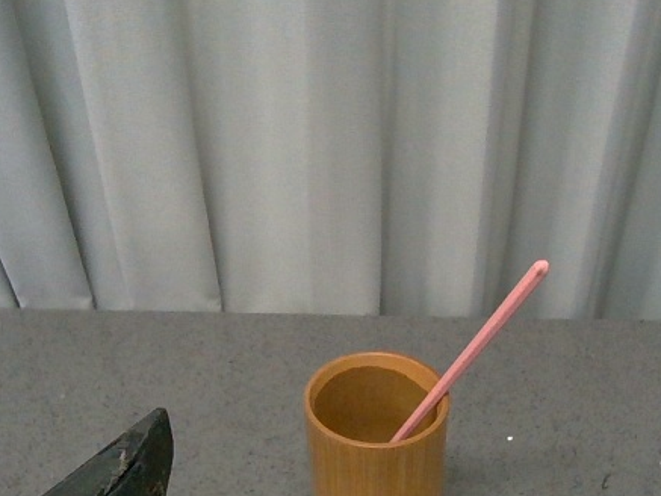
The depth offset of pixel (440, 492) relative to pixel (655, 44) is -0.19 m.
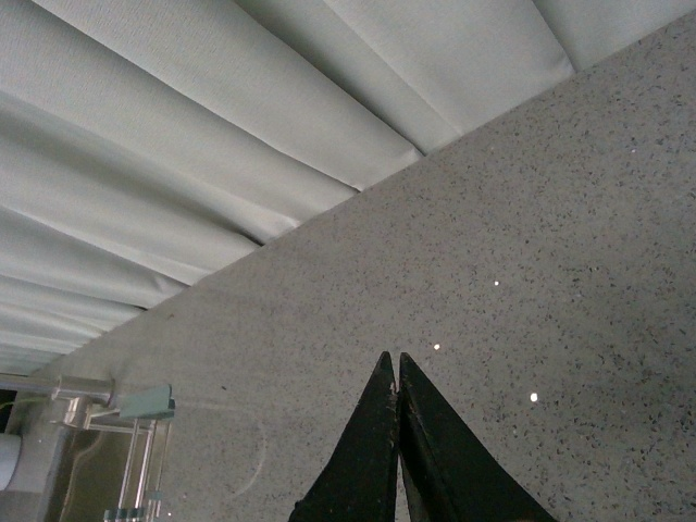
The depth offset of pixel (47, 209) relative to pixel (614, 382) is 0.23 m.
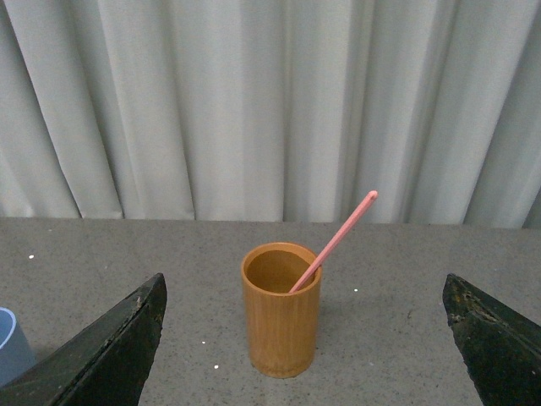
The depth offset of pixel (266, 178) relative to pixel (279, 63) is 0.09 m.
